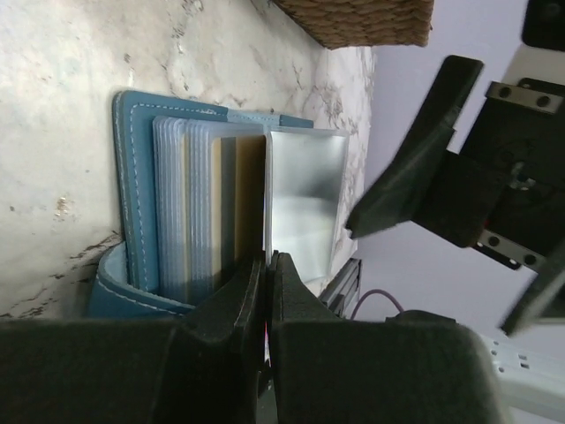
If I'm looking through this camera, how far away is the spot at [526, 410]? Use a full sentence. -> The spot at [526, 410] is at a depth of 34.9 centimeters.
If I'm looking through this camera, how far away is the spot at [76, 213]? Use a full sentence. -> The spot at [76, 213] is at a depth of 8.5 centimeters.
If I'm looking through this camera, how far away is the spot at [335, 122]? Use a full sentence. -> The spot at [335, 122] is at a depth of 35.9 centimeters.
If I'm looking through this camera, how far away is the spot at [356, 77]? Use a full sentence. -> The spot at [356, 77] is at a depth of 44.7 centimeters.
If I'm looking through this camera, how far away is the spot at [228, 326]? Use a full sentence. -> The spot at [228, 326] is at a depth of 7.3 centimeters.
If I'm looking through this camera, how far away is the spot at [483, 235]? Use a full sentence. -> The spot at [483, 235] is at a depth of 20.4 centimeters.
